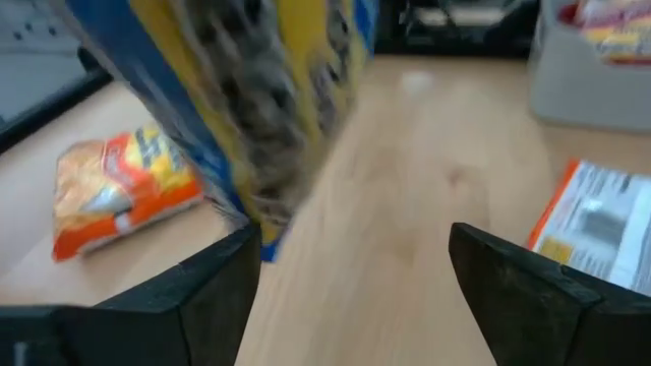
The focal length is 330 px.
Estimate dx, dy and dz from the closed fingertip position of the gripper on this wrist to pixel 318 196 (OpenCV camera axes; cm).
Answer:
(-1.8, -1.1, 15.2)

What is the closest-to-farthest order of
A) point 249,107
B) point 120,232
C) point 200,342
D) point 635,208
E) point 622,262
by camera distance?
point 200,342
point 249,107
point 622,262
point 635,208
point 120,232

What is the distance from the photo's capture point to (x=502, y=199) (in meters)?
0.239

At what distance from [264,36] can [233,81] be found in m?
0.014

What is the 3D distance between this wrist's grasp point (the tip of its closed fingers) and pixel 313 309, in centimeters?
10.2

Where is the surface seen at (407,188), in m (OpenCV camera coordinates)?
(0.062, 0.002, 0.258)

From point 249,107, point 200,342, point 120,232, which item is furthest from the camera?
point 120,232

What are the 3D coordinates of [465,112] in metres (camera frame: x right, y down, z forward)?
(0.134, -0.073, 0.322)

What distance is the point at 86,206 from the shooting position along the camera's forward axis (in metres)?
0.234

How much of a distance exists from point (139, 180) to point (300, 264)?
14.0cm

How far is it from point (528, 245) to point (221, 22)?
18.1 centimetres

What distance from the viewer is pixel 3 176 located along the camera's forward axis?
326 mm

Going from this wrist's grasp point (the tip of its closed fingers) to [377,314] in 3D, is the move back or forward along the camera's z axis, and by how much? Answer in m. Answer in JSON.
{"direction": "forward", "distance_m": 0.079}

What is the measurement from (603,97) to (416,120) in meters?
0.149

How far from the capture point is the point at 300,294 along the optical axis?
7.97 inches

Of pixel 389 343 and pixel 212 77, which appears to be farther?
pixel 389 343

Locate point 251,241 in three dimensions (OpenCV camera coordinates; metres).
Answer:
(-0.022, 0.016, 0.094)

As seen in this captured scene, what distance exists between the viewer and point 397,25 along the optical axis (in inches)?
16.47

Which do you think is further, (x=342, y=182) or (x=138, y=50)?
(x=342, y=182)

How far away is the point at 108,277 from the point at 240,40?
21.9 cm

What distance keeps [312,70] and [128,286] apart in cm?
20.3

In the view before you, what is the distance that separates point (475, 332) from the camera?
0.175 meters

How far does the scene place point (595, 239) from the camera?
173 mm

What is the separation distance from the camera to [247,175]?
4.08 inches

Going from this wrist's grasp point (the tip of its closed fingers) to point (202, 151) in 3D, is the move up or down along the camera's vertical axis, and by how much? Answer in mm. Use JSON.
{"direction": "up", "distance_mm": 29}

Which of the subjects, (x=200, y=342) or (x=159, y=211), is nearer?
(x=200, y=342)

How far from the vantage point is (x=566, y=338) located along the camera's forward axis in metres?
0.062
